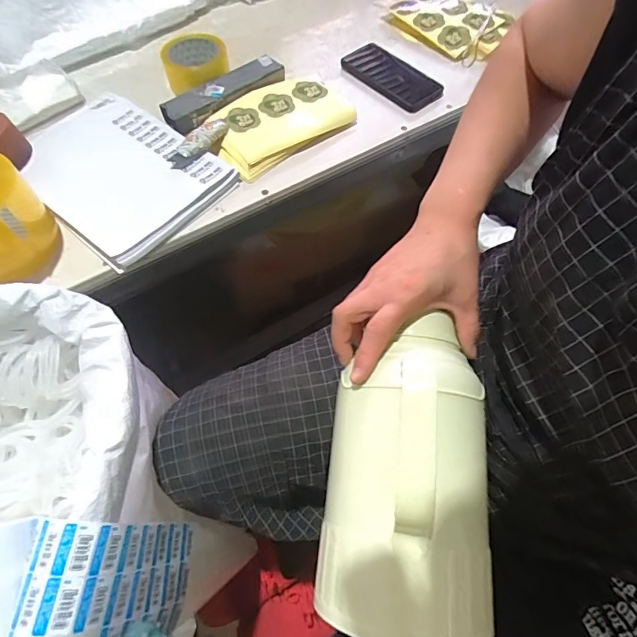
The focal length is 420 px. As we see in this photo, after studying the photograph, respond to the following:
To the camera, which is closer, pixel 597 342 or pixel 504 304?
pixel 597 342

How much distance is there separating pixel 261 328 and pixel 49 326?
66.5 centimetres

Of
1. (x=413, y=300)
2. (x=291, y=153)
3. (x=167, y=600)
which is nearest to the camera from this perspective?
(x=413, y=300)

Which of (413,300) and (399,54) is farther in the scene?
(399,54)

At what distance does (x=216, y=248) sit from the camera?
0.60 m

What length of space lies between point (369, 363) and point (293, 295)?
0.73 m

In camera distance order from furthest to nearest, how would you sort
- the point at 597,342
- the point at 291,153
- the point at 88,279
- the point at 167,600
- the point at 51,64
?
the point at 51,64 > the point at 291,153 > the point at 88,279 > the point at 167,600 > the point at 597,342

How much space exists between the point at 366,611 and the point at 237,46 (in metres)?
0.81

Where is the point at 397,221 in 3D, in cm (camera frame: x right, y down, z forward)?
(19.9, -24.6, 105.6)

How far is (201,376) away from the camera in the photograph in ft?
3.40

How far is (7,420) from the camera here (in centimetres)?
47.7

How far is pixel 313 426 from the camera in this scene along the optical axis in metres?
0.44

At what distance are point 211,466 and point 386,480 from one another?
196mm

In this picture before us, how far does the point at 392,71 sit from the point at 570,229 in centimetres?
57.4

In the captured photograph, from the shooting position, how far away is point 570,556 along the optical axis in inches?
14.22

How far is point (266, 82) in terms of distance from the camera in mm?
659

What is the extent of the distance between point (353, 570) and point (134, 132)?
2.054 ft

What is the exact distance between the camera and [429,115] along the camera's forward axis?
2.101 ft

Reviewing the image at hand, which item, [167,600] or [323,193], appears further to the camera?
[323,193]

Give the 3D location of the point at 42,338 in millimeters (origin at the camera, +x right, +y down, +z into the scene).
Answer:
(-304, 22, 458)

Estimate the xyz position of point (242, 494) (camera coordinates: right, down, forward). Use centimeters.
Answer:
(-7.9, 18.2, 43.6)

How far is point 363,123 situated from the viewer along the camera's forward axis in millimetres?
635

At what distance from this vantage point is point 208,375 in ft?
3.42
